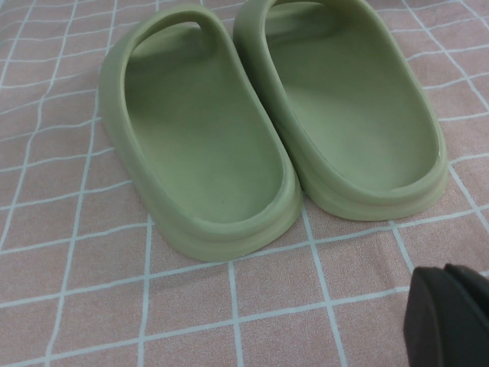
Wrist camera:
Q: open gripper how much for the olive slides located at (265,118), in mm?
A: 96 millimeters.
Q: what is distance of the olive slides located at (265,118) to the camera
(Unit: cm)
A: 29.4 centimeters.
